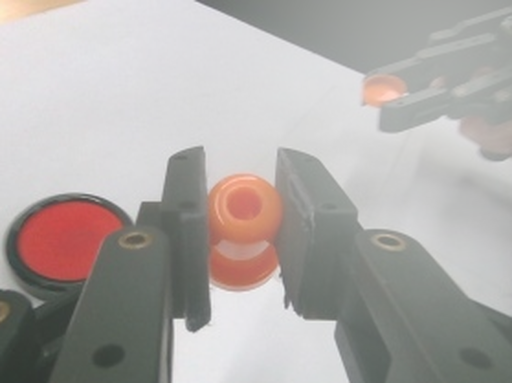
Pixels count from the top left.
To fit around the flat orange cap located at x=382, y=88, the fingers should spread 3 cm.
